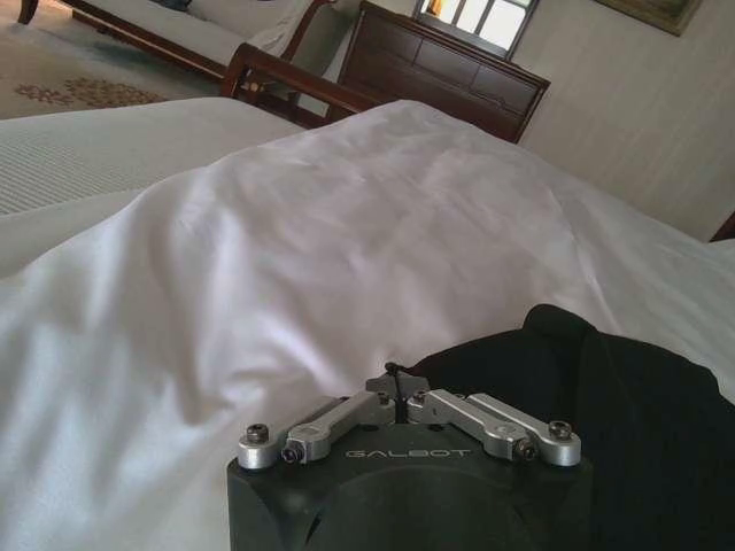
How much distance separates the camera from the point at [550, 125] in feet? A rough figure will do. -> It's about 10 feet away.
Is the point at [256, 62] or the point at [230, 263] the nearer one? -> Pretty sure it's the point at [230, 263].
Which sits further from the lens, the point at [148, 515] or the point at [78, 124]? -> It would be the point at [78, 124].
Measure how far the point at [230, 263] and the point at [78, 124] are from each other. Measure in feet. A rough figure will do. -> Estimated: 2 feet.
